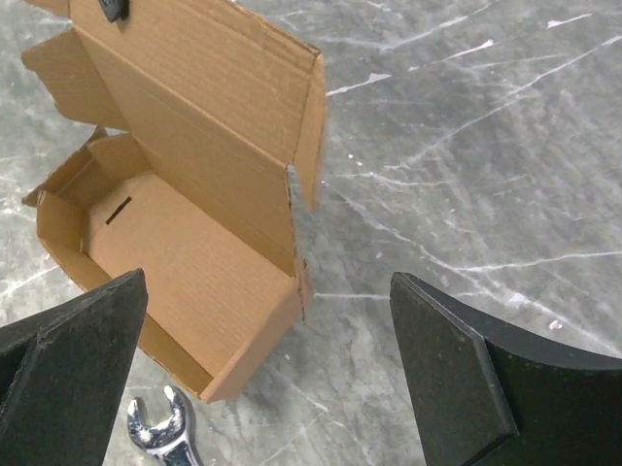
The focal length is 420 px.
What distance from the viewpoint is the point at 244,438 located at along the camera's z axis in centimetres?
29.4

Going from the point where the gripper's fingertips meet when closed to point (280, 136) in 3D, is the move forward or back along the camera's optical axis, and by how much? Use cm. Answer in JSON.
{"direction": "forward", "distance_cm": 2.3}

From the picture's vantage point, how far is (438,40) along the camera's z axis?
426 mm

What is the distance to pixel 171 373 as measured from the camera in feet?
0.814

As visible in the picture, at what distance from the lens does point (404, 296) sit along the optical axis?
0.134m

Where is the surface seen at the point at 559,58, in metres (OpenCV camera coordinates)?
(0.241, -0.170, 0.422)

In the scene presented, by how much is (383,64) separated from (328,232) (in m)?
0.184

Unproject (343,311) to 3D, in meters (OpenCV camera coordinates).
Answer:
(0.025, 0.060, 0.328)

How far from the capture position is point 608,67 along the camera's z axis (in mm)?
420

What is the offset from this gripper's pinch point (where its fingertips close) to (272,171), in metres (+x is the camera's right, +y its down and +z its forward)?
(-0.002, -0.046, 0.040)

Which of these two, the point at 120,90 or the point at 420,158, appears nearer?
the point at 120,90

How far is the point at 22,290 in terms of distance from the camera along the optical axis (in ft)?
1.062

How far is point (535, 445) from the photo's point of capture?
0.068 m

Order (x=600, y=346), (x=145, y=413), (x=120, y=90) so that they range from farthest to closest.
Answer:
1. (x=600, y=346)
2. (x=145, y=413)
3. (x=120, y=90)

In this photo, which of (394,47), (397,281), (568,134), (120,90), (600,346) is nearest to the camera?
(397,281)

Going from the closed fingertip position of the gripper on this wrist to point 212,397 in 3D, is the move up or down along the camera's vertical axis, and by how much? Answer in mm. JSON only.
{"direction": "down", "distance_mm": 76}

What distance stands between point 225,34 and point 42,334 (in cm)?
13.2

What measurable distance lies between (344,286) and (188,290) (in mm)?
122

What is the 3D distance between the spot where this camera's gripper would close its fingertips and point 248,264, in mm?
184

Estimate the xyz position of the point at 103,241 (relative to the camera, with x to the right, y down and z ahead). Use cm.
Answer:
(-17.3, 0.7, 33.9)

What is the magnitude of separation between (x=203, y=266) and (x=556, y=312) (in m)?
0.275

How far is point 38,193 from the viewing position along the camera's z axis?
302mm

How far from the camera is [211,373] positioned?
300 mm

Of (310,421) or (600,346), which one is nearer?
(310,421)

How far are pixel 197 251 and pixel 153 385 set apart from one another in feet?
0.346

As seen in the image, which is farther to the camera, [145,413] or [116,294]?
[145,413]

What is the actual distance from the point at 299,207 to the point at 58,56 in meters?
0.202
